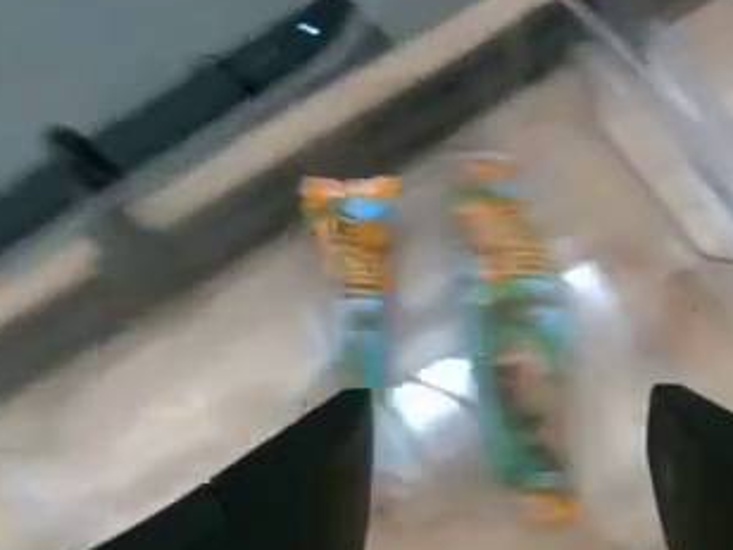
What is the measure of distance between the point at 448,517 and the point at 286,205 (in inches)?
5.16

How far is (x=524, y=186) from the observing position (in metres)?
0.298

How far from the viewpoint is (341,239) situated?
0.956 ft

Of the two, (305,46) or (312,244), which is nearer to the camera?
(312,244)

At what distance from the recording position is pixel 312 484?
76 mm

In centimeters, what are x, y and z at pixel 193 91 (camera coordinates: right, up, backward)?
(-15.6, 16.8, -72.9)

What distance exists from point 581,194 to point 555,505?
11.8 centimetres

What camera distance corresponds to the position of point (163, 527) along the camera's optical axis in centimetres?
6.8

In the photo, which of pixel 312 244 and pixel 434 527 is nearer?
pixel 434 527

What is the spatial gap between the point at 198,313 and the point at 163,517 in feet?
0.786

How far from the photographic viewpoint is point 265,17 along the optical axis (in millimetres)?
1330

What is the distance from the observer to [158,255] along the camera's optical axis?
29.6 centimetres

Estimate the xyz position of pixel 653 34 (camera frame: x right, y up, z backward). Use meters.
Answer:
(0.118, 0.099, -0.307)

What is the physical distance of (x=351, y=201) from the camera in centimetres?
29.1

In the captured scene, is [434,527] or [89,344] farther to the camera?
[89,344]

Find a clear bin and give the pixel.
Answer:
[727, 260]

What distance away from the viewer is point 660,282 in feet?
0.919

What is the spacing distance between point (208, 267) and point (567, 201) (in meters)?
0.141
